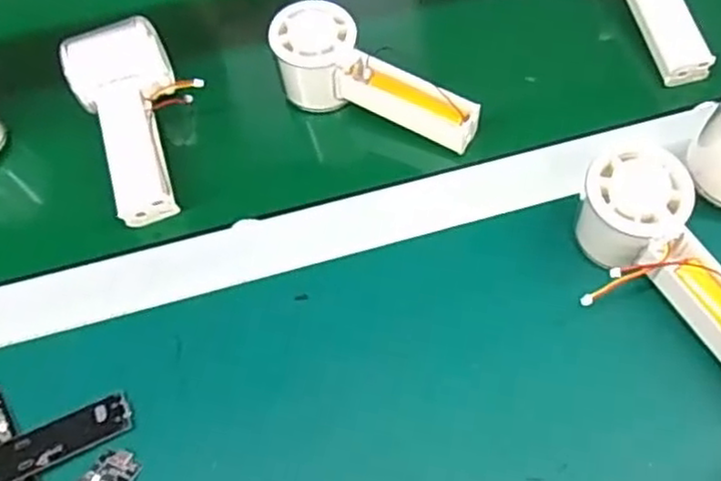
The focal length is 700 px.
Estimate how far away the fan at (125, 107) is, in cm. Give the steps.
Edges: (108, 24), (178, 213)
True span: about 13.7 cm
Span in pixels = sqrt((178 - 108)^2 + (213 - 24)^2) = 202 px
Distance = focal length * true span / span in pixels = 700 * 13.7 / 202 = 47.5 cm
